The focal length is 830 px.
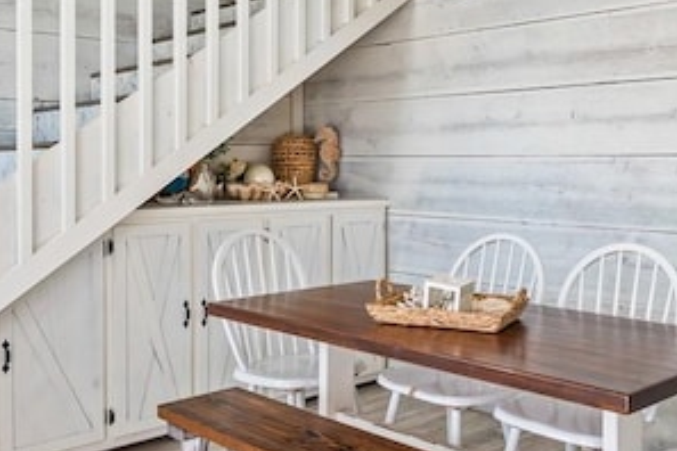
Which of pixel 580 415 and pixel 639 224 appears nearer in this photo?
pixel 580 415

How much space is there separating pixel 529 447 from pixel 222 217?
1.63 metres

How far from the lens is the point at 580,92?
137 inches

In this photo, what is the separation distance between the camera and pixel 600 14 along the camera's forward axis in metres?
3.40

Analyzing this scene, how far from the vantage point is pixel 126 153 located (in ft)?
10.7

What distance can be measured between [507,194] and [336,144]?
3.89 feet

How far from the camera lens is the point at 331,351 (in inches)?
109

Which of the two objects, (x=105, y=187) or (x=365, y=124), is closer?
(x=105, y=187)

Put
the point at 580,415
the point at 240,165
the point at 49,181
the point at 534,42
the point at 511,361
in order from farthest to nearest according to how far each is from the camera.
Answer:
the point at 240,165
the point at 534,42
the point at 49,181
the point at 580,415
the point at 511,361

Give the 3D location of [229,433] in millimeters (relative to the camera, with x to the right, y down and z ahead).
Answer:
(-291, 559, 2313)

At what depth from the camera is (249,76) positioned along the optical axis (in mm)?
3647

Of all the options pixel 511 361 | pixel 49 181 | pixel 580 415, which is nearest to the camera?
pixel 511 361

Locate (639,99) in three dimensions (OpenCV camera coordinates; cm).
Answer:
(124, -52, 329)

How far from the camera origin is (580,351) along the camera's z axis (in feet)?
6.84

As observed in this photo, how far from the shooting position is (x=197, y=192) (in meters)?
3.97

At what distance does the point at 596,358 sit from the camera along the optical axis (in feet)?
6.59

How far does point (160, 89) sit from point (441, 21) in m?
1.50

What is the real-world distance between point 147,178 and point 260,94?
66 centimetres

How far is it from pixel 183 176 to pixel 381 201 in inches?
41.2

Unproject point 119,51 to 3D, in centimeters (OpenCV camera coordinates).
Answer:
(-112, -91, 431)

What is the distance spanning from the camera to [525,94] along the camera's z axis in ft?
12.2

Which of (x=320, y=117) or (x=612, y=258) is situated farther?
(x=320, y=117)

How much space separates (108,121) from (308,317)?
1.23 m
